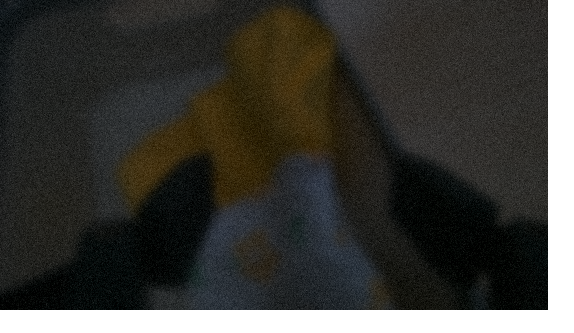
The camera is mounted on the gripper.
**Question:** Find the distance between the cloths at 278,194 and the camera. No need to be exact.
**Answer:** From where the picture was taken, the cloths at 278,194 are about 14 cm away.

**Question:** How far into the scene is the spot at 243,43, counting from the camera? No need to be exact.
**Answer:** The camera depth at the spot at 243,43 is 15 cm.

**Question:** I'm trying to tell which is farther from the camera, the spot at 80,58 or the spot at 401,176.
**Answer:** Of the spot at 80,58 and the spot at 401,176, the one farther from the camera is the spot at 80,58.

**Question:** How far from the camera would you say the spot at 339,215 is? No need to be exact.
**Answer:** The range from the camera to the spot at 339,215 is 21 cm.

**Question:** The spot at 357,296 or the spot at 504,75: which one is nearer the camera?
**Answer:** Between the spot at 357,296 and the spot at 504,75, the lens is nearest to the spot at 357,296.

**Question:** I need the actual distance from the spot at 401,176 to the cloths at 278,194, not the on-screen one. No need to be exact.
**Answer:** In the real scene, the spot at 401,176 and the cloths at 278,194 are separated by 7 cm, point to point.

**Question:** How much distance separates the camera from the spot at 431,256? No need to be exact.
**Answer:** From the viewpoint of this photo, the spot at 431,256 is 8 cm away.

